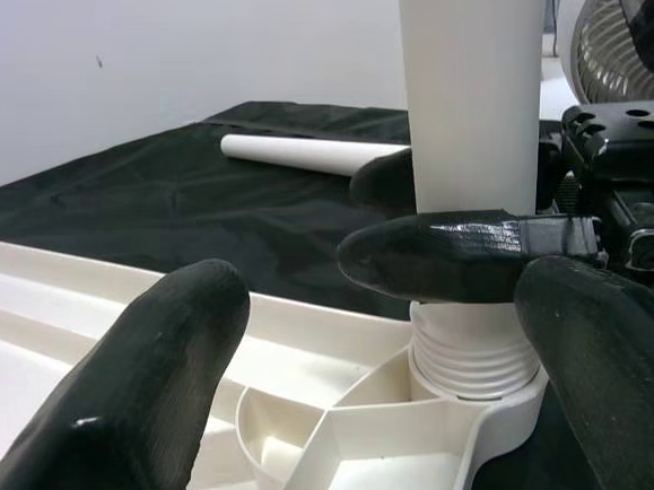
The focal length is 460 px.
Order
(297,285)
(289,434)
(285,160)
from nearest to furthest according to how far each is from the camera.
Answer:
(289,434) < (297,285) < (285,160)

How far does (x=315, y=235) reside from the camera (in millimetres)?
321

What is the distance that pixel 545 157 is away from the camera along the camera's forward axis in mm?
156

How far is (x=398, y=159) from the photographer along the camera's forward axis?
18.4cm

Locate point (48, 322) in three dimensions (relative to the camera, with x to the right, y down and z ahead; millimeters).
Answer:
(-155, 43, 259)

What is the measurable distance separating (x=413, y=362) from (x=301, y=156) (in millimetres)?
272

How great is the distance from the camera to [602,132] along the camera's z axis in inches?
5.31

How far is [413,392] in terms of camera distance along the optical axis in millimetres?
176

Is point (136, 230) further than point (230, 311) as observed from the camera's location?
Yes

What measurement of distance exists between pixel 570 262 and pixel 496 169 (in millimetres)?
49

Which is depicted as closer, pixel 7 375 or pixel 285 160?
pixel 7 375

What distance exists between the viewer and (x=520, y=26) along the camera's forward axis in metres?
0.118

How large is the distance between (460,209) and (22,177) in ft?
1.599

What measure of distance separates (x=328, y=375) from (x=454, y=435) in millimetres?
63

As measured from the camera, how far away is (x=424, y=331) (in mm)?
163

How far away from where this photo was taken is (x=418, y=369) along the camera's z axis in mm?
172

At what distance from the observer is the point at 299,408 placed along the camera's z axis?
178 millimetres

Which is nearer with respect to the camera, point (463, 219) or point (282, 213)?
point (463, 219)

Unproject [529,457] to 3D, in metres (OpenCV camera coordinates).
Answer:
(0.074, 0.078, 0.164)

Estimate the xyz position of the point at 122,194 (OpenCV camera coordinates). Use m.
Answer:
(-0.186, -0.046, 0.424)

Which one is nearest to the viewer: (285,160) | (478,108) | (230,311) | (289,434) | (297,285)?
(230,311)

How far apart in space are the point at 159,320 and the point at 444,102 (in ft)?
0.320

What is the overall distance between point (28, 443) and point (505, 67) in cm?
12.8
